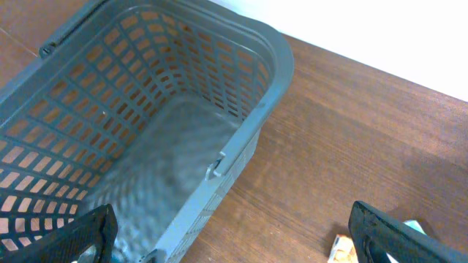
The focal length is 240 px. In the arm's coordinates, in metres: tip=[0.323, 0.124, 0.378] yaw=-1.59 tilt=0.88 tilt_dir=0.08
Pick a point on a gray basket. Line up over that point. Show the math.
Gray basket: at (172, 63)
Spot straight below the gripper: (257, 232)
Gap right in the image ≈ -0.151 m
Gap up in the image ≈ 0.301 m
Image right, in the arm's axes = (cos(yaw), sin(yaw)) = (cos(-1.59), sin(-1.59)) = (-0.019, -1.000)
Image up, in the arm's axes = (-sin(yaw), cos(yaw)) = (1.000, -0.019)
Move = gap right · image right + gap up · image up = -0.151 · (-0.019, -1.000) + 0.301 · (1.000, -0.019) = (0.304, 0.145) m
Goal = tip + move = (0.323, 0.124) + (0.304, 0.145) = (0.627, 0.269) m
Distance to move = √(0.304² + 0.145²) = 0.337 m
Lined up to begin with (within 0.02 m)? 0.337 ≥ 0.02, so no
